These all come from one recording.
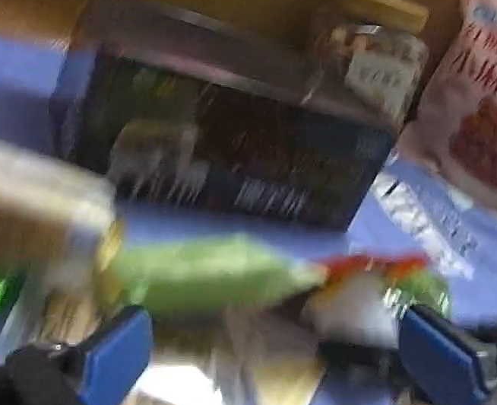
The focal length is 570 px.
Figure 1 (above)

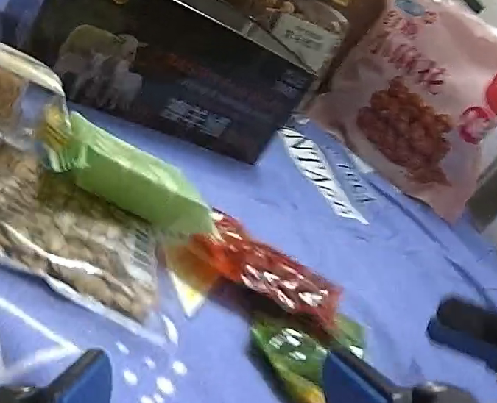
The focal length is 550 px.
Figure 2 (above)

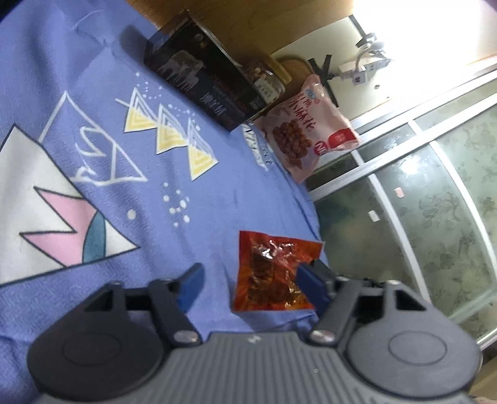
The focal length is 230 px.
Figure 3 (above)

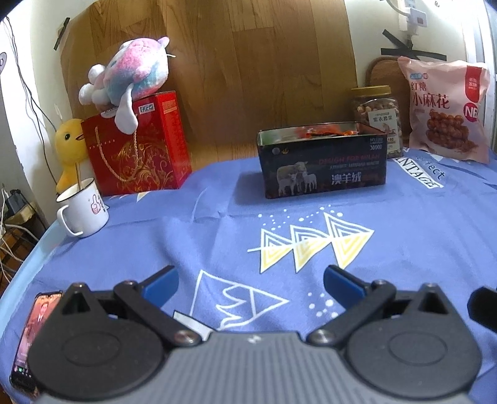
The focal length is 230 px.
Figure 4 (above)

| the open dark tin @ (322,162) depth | 31.9 cm |
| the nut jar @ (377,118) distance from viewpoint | 38.3 cm |
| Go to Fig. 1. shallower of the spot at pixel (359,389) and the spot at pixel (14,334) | the spot at pixel (14,334) |
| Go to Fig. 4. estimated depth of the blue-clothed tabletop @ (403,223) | 24.4 cm |
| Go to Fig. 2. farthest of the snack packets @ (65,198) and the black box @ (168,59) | the black box |
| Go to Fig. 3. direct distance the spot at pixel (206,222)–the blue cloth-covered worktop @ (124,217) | 8.6 cm |
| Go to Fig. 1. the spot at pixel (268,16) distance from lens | 52.2 cm |
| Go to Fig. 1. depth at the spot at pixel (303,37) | 54.6 cm |
